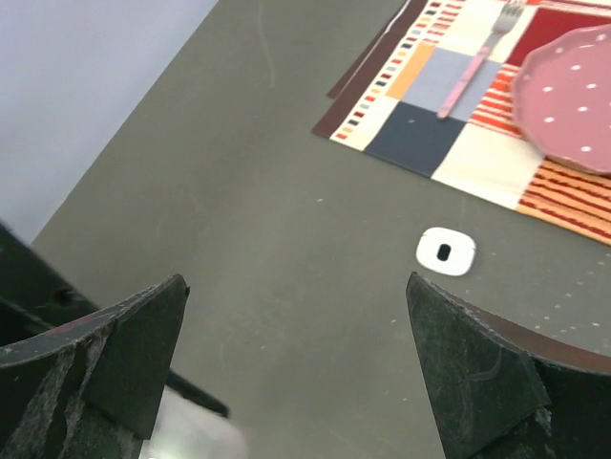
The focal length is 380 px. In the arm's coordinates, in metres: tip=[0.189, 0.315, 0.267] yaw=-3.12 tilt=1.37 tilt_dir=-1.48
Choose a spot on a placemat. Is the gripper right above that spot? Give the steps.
Placemat: at (389, 96)
Spot straight below the gripper: (376, 369)
Error right in the image ≈ 0.048 m
Error up in the image ≈ 0.339 m
Image right, in the arm's axes = (cos(yaw), sin(yaw)) = (cos(-3.12), sin(-3.12)) = (-1.000, -0.022)
Image up, in the arm's axes = (-sin(yaw), cos(yaw)) = (0.022, -1.000)
Move = error right × image right + error up × image up = 0.048 × (-1.000, -0.022) + 0.339 × (0.022, -1.000) = (-0.041, -0.340) m
Target = tip + move = (0.189, 0.315) + (-0.041, -0.340) = (0.148, -0.025) m
Distance to move = √((-0.041)² + (-0.340)²) = 0.342 m
Lined up (within 0.02 m)? 0.342 ≥ 0.02, so no
